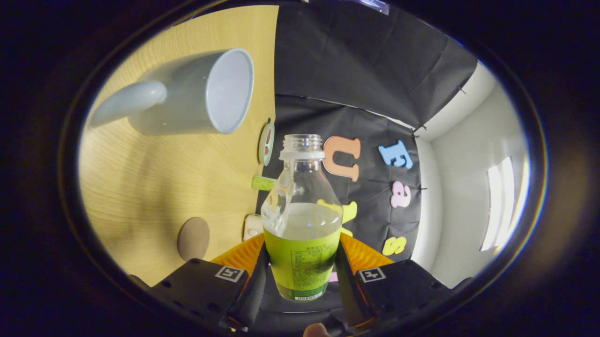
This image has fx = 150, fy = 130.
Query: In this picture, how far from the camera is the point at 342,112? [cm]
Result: About 104 centimetres.
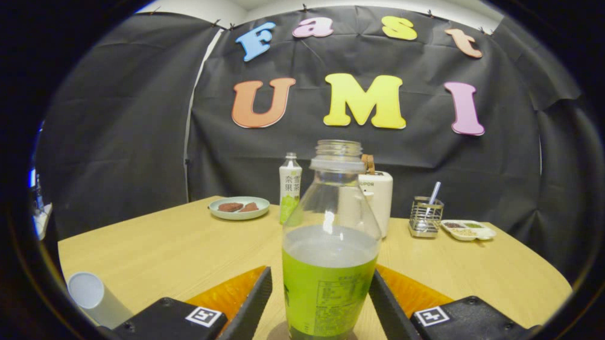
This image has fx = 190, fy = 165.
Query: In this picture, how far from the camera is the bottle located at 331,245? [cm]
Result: About 10 centimetres.
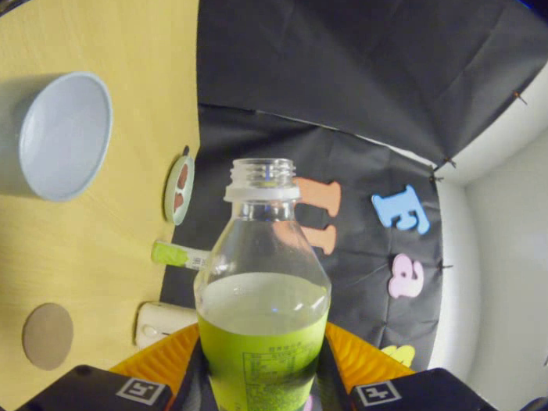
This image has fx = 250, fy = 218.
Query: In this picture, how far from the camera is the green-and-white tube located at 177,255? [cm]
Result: About 57 centimetres.
